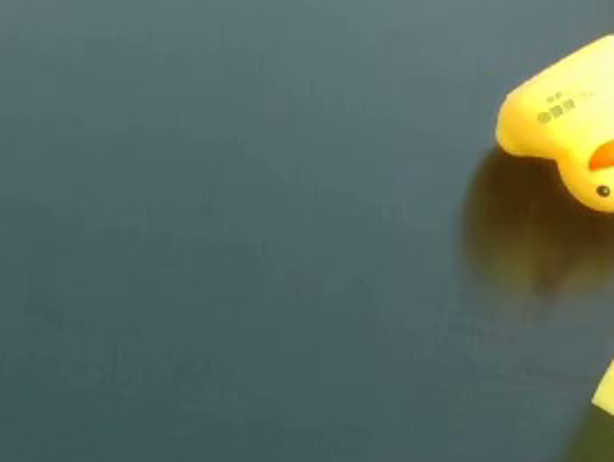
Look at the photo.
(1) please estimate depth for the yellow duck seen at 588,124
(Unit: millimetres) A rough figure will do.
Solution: 389 millimeters.
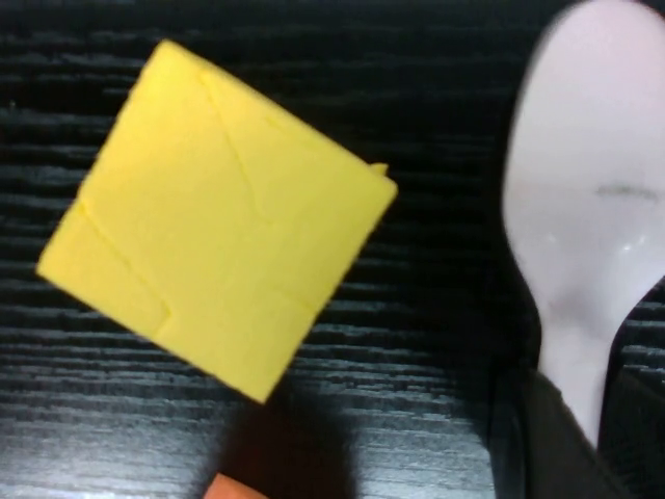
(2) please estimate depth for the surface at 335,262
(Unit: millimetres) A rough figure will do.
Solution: 87 millimeters.
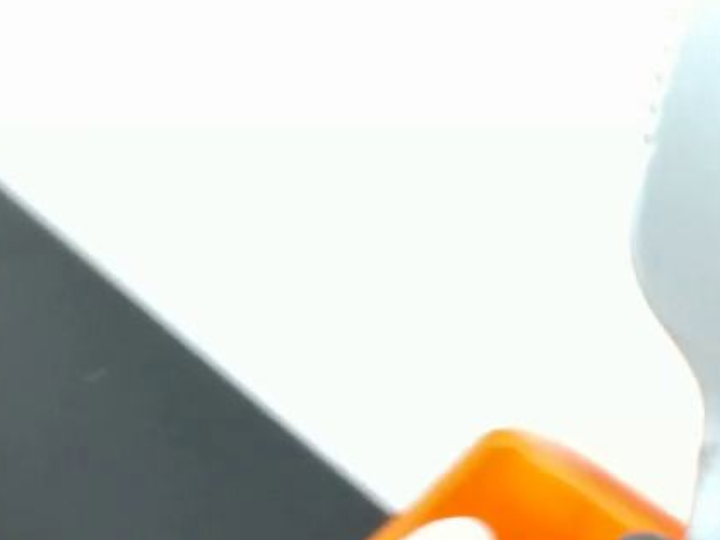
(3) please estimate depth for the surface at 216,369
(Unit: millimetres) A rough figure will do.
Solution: 507 millimeters.
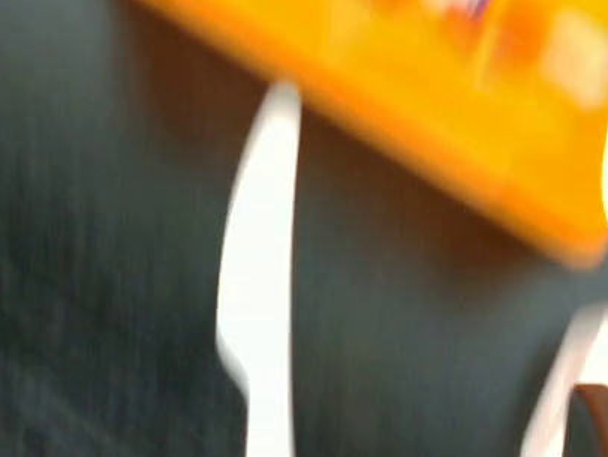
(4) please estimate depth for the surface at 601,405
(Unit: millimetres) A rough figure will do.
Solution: 108 millimeters.
